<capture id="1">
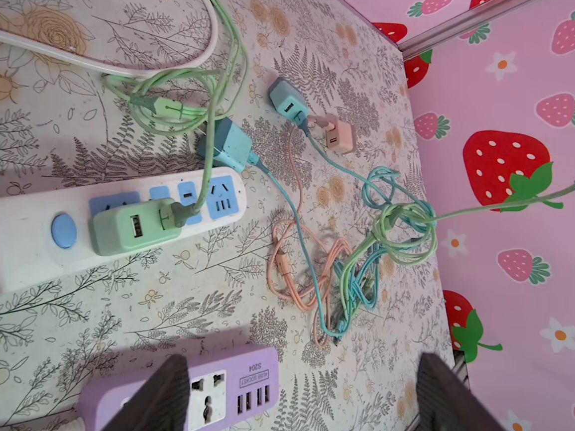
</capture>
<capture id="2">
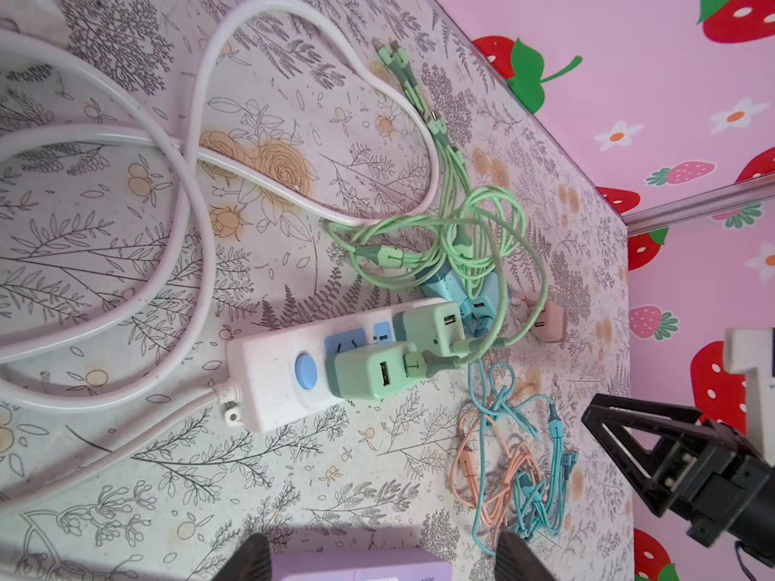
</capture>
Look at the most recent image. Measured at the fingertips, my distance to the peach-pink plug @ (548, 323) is 40cm.
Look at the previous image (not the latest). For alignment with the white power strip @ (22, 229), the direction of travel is left.
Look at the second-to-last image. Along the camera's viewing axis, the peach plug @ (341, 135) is 49cm out.
